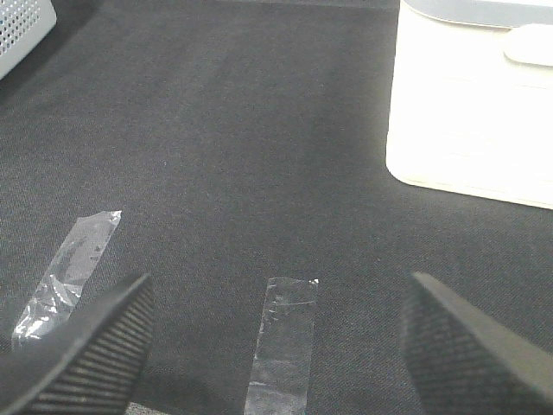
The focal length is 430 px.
**Question:** Please report the distance between the lens and point (443, 348). Report lengths in inches.
**Answer:** The camera is 3.8 inches from point (443, 348).

**Question:** camera to the white bin located at (467, 113) distance pls
Report lengths in inches.
**Answer:** Its depth is about 14.2 inches.

**Question:** what is distance of point (383, 25) to the camera
Report lengths in inches.
**Answer:** Its depth is about 25.9 inches.

**Question:** point (330, 132) further than 12 inches from cam
Write 1 for yes and 0 for no.
**Answer:** 1

**Question:** What depth would a depth sensor at the camera report for point (243, 324)? Report lengths in inches.
**Answer:** About 14.4 inches.

**Question:** Check which of point (322, 350) and point (321, 98) is farther from the camera.
**Answer:** I'd go with point (321, 98).

**Question:** If you stretched a string from point (383, 25) straight to the white bin located at (467, 113), how long would it be? Report lengths in inches.
**Answer:** Just about 13.8 inches.

**Question:** How far is point (493, 266) from me, looking through this camera? Report lengths in inches.
**Answer:** Its depth is about 15.3 inches.

